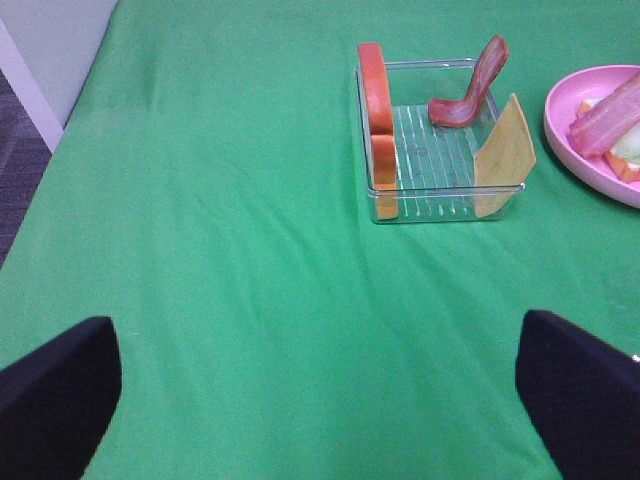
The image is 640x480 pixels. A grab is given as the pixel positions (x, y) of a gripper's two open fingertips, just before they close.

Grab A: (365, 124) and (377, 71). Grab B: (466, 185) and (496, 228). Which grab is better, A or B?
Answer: B

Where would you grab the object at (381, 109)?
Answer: [[340, 119], [411, 110]]

